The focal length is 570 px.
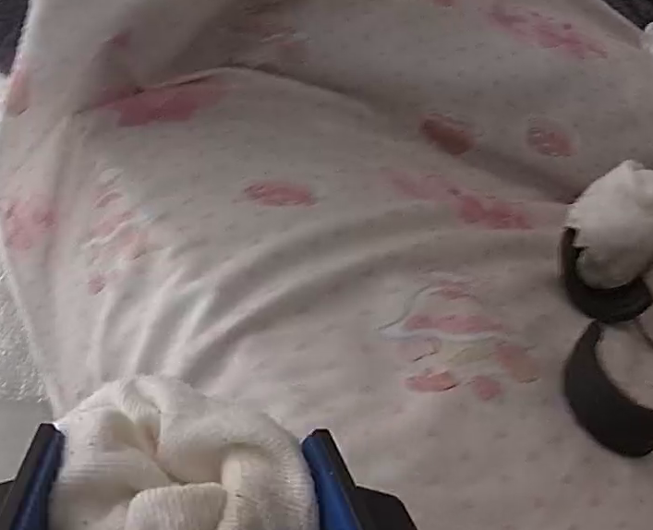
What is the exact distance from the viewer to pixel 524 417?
0.573 feet

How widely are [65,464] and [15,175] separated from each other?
0.723ft

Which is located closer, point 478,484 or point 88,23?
point 478,484

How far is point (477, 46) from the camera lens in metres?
0.305

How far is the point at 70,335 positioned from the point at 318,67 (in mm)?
197

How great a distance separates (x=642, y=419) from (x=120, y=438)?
0.524ft

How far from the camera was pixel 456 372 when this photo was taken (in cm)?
18.4

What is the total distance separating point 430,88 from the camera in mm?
304

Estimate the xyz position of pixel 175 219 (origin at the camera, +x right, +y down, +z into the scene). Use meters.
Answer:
(-0.062, -0.019, 0.229)

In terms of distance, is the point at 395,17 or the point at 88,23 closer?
the point at 88,23

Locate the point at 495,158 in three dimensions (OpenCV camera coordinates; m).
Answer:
(0.101, -0.062, 0.320)

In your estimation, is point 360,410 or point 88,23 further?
point 88,23

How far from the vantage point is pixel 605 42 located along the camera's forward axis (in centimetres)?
31.9

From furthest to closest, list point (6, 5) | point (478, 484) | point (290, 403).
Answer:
point (6, 5)
point (290, 403)
point (478, 484)

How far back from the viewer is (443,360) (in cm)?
18.7

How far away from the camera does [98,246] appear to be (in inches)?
9.77

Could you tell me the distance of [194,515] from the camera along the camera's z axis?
90 mm

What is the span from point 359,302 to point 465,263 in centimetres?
5.2

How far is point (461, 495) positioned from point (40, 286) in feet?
0.835

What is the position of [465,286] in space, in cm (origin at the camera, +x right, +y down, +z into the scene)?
(5.4, 0.8, 21.6)

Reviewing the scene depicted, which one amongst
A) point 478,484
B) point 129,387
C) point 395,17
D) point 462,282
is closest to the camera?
point 129,387

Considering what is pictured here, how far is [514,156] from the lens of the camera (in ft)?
1.038

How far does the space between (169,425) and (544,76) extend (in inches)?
11.43
